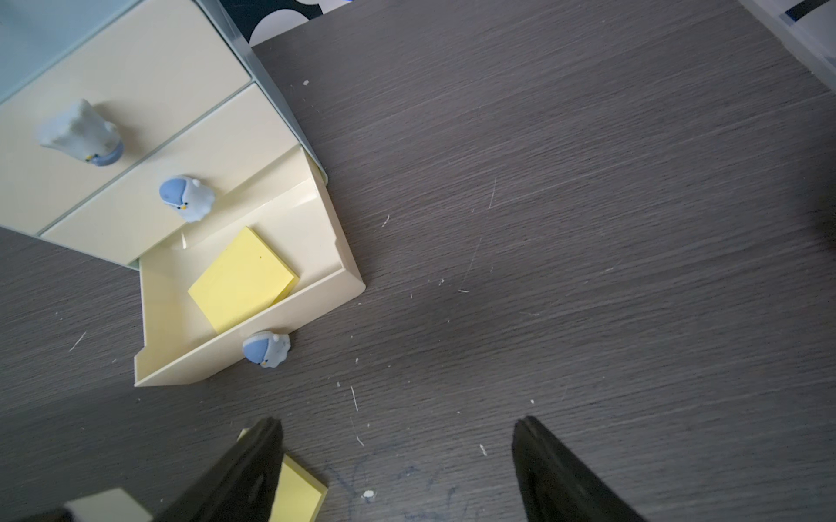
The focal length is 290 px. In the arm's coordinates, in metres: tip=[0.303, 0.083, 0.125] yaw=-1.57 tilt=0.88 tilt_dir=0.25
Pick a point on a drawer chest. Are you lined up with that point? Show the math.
Drawer chest: pixel (135, 81)
Going straight down, the gripper lands at: (452, 409)
Error right in the image ≈ -0.133 m
Error up in the image ≈ 0.147 m
Image right, in the arm's axes = (cos(yaw), sin(yaw)) = (cos(-1.57), sin(-1.57)) = (0.001, -1.000)
Image up, in the arm's axes = (-sin(yaw), cos(yaw)) = (1.000, 0.001)
Move = error right * image right + error up * image up = -0.133 * (0.001, -1.000) + 0.147 * (1.000, 0.001) = (0.147, 0.133) m
Target = tip + move = (0.303, 0.083) + (0.147, 0.133) = (0.450, 0.216) m
Length of the move = sqrt(0.147^2 + 0.133^2) = 0.198 m
Lined up (within 0.02 m)? 0.198 >= 0.02, so no
